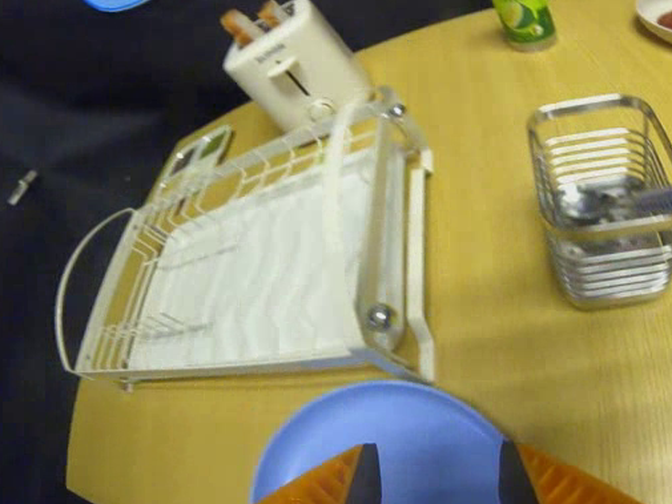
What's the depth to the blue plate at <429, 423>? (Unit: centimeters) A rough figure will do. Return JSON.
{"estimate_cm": 23}

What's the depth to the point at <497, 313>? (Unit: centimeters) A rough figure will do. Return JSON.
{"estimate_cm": 25}

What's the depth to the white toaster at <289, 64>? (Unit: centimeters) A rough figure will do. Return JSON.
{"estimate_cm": 41}

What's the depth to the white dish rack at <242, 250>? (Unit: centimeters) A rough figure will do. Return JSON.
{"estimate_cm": 44}

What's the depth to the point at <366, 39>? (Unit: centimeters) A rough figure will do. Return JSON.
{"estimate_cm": 68}

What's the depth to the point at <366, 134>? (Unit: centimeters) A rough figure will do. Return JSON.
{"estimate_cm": 44}

